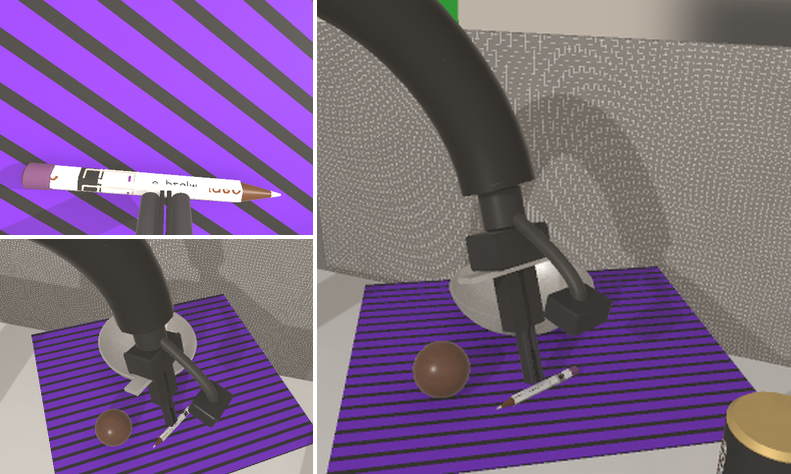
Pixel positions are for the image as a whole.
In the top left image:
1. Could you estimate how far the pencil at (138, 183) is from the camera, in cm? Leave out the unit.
9.6
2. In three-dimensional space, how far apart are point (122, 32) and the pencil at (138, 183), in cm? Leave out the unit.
6.0
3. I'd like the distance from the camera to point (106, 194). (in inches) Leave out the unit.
4.2
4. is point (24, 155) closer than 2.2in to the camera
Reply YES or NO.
NO
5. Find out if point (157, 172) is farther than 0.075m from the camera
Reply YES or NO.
YES
